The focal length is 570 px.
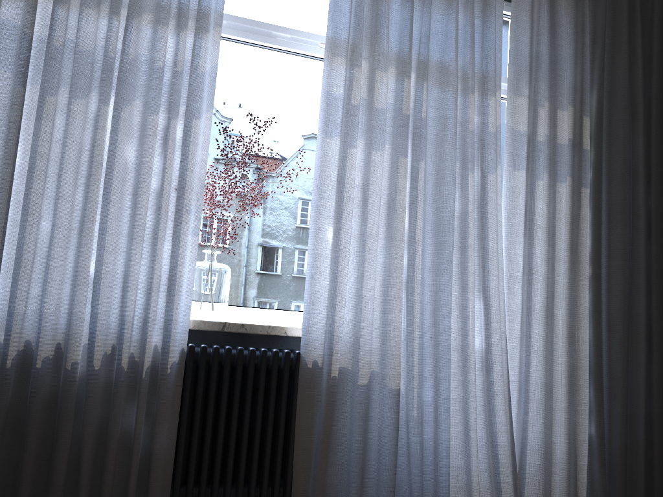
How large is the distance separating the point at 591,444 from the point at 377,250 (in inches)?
52.4

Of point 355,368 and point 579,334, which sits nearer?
point 355,368

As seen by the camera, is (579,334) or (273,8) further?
(273,8)

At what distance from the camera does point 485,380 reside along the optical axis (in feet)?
7.87

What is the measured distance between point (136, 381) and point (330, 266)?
0.84 metres

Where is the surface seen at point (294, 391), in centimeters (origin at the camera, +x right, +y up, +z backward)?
(-14, -52, -224)

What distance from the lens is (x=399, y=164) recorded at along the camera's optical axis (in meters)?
2.40

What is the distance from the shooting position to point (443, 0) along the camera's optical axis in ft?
8.54

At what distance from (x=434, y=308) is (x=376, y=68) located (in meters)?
1.04

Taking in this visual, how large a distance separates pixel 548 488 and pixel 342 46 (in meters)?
2.09

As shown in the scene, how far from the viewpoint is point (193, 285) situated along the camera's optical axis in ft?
7.12

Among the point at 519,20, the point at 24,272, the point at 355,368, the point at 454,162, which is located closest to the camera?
the point at 24,272

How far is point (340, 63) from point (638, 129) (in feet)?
5.03

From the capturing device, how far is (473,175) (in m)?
2.48

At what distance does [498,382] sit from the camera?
2.40 metres

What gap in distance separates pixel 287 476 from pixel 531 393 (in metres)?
1.10

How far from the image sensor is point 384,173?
2.43 meters

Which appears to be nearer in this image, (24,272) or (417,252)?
(24,272)

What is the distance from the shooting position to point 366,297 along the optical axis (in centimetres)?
230

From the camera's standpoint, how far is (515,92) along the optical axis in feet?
8.74

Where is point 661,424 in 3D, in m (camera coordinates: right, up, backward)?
(1.53, -0.78, -2.67)

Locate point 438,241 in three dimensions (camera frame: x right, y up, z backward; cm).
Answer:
(45, 7, -243)

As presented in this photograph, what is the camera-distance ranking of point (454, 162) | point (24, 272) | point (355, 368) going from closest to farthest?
1. point (24, 272)
2. point (355, 368)
3. point (454, 162)
